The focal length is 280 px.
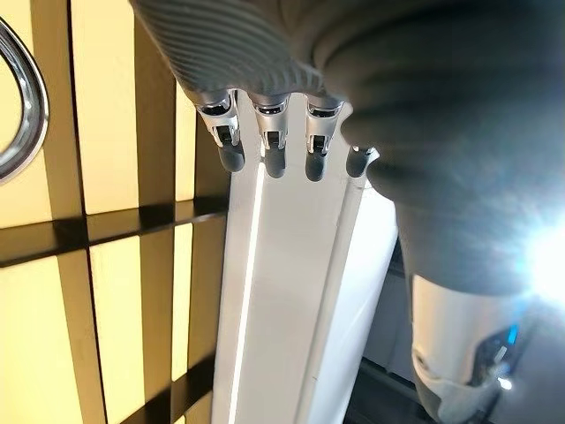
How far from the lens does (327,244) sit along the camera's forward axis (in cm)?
66.8

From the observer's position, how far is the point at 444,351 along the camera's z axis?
82 millimetres

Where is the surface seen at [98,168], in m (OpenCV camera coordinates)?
(-0.431, -0.135, 0.628)

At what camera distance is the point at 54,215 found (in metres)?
0.578

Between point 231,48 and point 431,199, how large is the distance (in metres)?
0.070

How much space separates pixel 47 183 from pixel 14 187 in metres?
0.051

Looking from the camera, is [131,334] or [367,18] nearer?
[367,18]

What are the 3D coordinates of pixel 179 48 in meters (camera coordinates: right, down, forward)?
(-0.033, -0.055, 0.085)

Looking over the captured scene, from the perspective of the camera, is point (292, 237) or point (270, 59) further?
point (292, 237)

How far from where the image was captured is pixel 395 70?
0.172 feet

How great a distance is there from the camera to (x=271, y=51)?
8.2 cm

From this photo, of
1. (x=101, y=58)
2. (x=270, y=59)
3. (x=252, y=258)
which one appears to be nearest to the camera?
(x=270, y=59)

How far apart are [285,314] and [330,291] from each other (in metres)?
0.164

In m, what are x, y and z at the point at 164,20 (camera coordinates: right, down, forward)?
(-0.034, -0.056, 0.075)

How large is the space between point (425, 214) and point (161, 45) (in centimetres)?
9.1

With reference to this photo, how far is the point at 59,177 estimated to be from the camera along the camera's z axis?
55.9cm

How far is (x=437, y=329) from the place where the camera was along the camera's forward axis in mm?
77

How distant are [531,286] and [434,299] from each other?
21 millimetres

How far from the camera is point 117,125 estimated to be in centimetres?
63.0

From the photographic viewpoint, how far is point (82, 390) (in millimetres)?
679

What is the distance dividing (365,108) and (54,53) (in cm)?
67.1

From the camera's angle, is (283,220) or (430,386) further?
(283,220)

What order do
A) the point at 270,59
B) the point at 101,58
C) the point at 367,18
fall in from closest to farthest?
the point at 367,18
the point at 270,59
the point at 101,58
